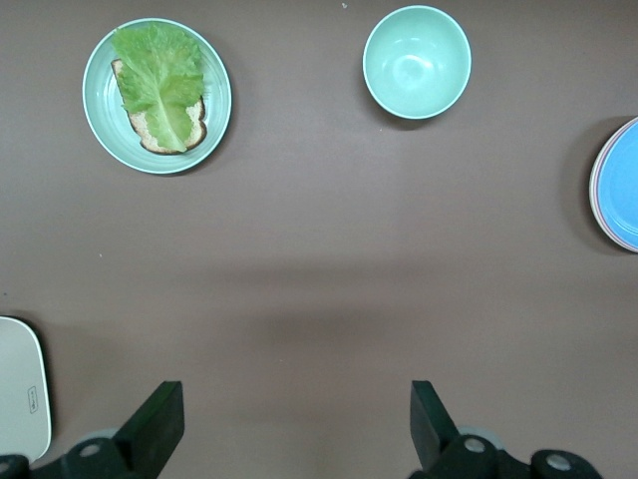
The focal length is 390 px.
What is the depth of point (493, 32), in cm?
52.0
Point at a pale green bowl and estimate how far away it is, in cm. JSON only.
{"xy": [417, 55], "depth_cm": 51.2}
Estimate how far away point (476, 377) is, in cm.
59.1
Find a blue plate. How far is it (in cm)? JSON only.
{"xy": [616, 177], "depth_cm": 53.2}
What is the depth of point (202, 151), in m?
0.534
